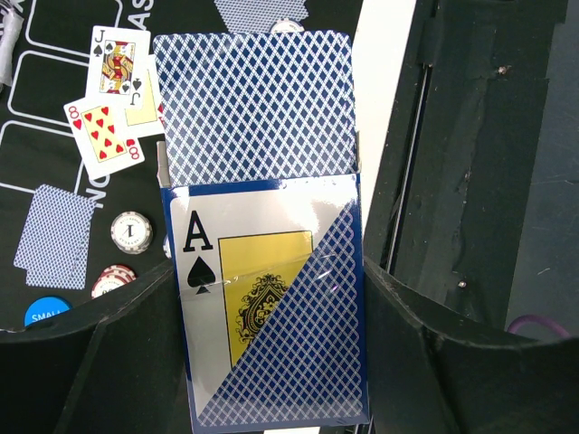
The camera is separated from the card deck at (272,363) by five inches.
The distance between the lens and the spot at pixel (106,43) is fifteen inches.
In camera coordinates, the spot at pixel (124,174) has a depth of fifteen inches.
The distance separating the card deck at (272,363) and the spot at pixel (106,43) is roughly sixteen inches.
